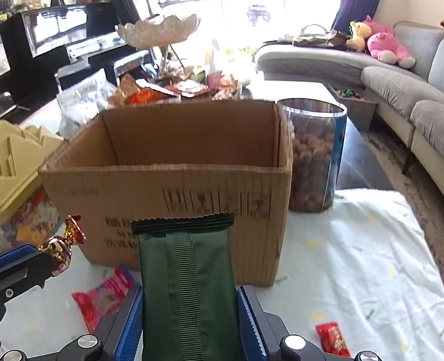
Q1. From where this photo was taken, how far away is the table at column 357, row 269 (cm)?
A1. 27 centimetres

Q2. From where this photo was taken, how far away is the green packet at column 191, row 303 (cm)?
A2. 10 centimetres

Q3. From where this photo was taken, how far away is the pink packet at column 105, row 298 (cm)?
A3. 23 centimetres

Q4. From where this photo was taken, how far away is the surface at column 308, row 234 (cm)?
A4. 32 centimetres

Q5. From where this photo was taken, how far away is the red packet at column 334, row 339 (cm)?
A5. 19 centimetres

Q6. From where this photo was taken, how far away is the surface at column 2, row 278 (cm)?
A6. 9 centimetres

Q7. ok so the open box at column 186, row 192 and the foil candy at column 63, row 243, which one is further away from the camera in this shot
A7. the open box

